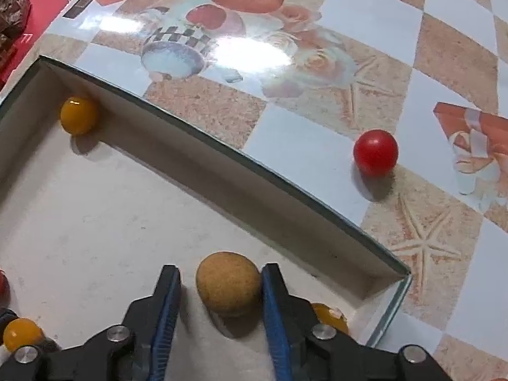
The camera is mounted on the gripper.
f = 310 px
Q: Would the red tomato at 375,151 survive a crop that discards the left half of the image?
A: Yes
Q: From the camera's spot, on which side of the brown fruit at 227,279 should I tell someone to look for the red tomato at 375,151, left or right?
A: Right
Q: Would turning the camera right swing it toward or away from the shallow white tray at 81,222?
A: Away from
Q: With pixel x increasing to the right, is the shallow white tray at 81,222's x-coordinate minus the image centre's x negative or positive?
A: Negative
